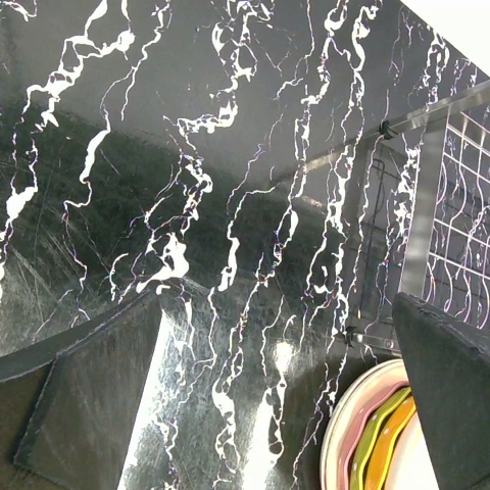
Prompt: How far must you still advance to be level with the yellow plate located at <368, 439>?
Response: 2.6 centimeters

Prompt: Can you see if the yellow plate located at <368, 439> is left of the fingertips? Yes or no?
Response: no

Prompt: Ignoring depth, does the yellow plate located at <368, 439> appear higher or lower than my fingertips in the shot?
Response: lower

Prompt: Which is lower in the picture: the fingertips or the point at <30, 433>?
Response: the point at <30, 433>

